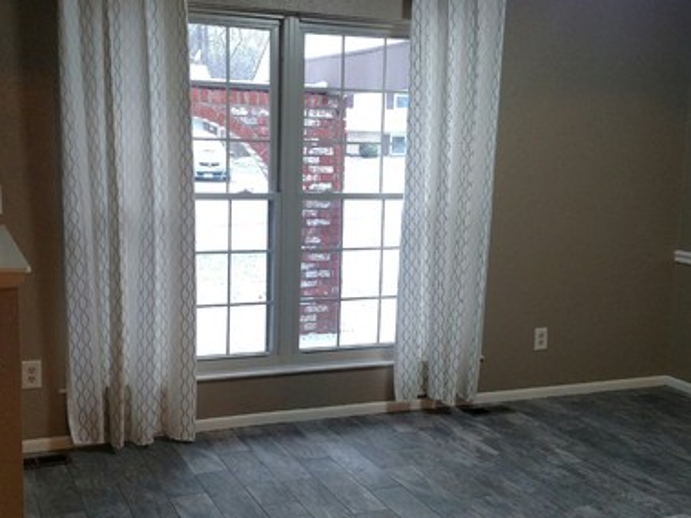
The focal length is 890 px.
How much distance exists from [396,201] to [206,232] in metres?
0.97

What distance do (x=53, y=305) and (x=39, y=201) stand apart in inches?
17.4

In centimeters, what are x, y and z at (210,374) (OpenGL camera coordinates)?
(-62, -53, -410)

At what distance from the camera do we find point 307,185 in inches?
166

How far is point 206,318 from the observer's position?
4.13 metres

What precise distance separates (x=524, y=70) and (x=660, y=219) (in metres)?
1.22

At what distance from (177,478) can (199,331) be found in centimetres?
80

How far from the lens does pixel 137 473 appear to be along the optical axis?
3.58 metres

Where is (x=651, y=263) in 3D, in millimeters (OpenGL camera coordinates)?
(1707, -26, -4985)

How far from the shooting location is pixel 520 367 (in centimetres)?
475

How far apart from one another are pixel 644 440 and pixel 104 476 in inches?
96.3

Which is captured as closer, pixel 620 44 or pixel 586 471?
pixel 586 471

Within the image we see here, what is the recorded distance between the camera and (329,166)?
425cm

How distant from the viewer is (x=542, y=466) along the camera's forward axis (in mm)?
3809

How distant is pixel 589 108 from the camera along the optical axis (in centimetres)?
468

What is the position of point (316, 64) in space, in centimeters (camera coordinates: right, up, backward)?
(-14, 90, -415)

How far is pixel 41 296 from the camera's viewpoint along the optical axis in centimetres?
373

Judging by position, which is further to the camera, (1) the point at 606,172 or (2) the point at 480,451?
(1) the point at 606,172

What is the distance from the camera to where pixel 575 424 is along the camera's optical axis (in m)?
4.38

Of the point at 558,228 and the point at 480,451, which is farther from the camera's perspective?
the point at 558,228

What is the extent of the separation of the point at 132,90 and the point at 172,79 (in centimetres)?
17
